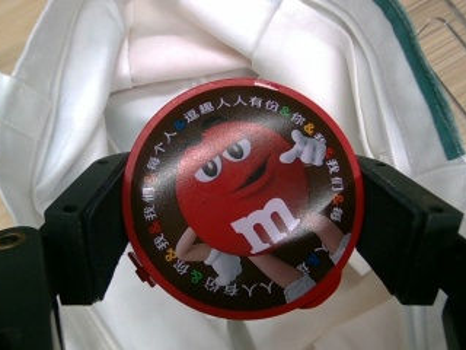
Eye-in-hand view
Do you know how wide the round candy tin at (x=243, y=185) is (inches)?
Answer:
Roughly 2 in
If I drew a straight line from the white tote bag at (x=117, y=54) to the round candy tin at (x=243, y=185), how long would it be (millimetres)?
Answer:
Roughly 182 mm
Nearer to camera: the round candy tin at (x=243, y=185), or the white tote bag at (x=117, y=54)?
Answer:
The round candy tin
